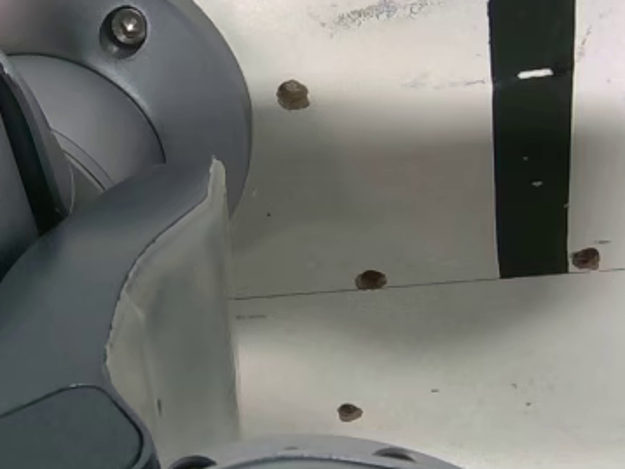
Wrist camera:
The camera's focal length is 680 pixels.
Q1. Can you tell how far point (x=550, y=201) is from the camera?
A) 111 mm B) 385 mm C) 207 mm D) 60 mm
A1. C

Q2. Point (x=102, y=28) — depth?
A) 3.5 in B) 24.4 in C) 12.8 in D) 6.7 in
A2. D

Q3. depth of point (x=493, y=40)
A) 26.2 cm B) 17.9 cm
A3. B

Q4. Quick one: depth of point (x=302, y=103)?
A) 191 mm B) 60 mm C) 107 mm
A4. A

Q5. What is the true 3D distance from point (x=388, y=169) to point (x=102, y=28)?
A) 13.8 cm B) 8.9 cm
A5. B

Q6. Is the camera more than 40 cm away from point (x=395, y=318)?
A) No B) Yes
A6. A

